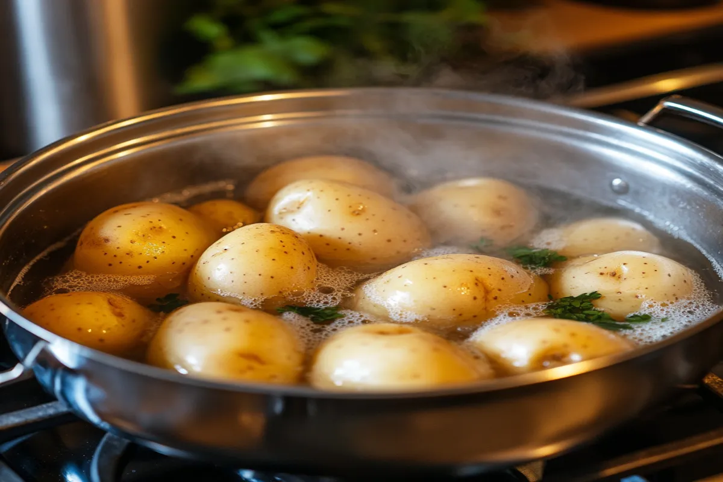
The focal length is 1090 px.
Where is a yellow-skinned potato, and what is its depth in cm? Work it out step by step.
Location: (449, 290)
Opposite edges: (353, 297), (544, 282)
Apparent size = √((544 − 353)² + (297 − 282)²) = 192 px
Physical size ≈ 8.1 cm
Depth = focal length × physical size ÷ apparent size = 1090 × 8.1 ÷ 192 = 46.0 cm
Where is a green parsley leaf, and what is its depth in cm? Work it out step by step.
Location: (314, 312)
Opposite edges: (276, 308), (343, 316)
Apparent size = √((343 − 276)² + (316 − 308)²) = 67 px
Physical size ≈ 2.8 cm
Depth = focal length × physical size ÷ apparent size = 1090 × 2.8 ÷ 67 = 45.6 cm
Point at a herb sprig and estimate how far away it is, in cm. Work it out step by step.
Location: (590, 312)
Opposite edges: (547, 304), (664, 320)
Apparent size = √((664 − 547)² + (320 − 304)²) = 118 px
Physical size ≈ 5.0 cm
Depth = focal length × physical size ÷ apparent size = 1090 × 5.0 ÷ 118 = 46.2 cm
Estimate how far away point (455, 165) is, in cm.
60.4
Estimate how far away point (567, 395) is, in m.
0.36
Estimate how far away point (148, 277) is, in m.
0.49
